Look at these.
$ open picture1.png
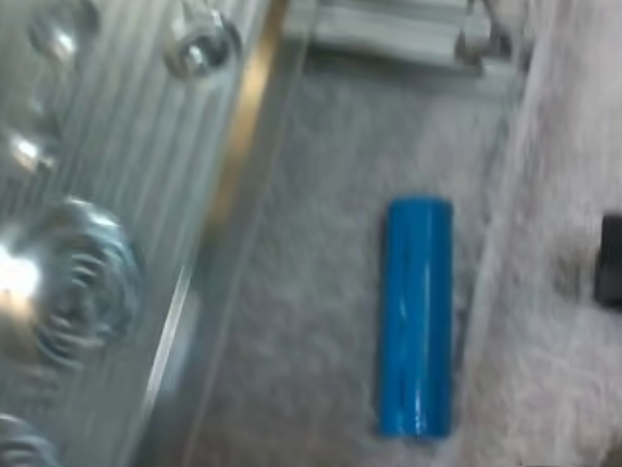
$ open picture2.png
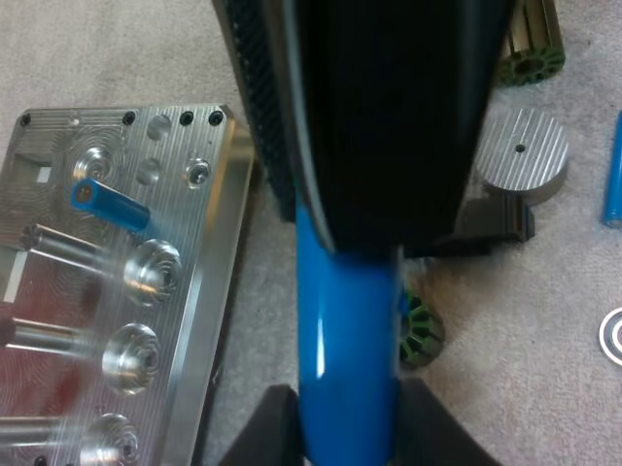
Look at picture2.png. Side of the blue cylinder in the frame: left.
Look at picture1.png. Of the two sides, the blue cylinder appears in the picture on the right.
